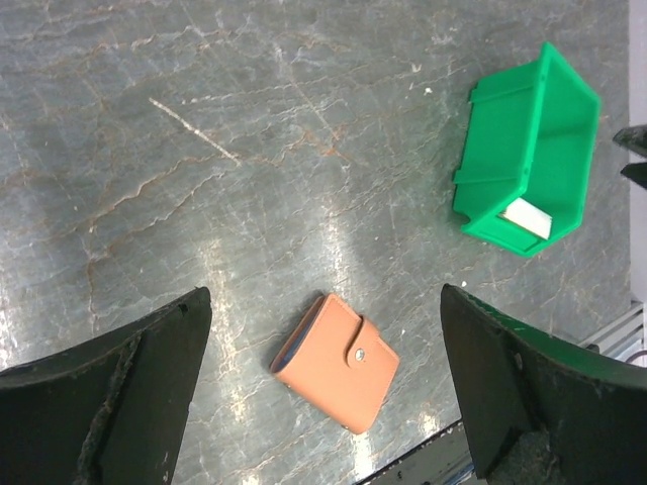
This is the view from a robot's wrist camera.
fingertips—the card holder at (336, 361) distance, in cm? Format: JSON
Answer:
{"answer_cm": 18.0}
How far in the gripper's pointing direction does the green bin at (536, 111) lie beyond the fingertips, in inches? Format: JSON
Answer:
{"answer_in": 9.3}
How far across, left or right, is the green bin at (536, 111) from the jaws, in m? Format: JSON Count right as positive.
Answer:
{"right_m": 0.188}
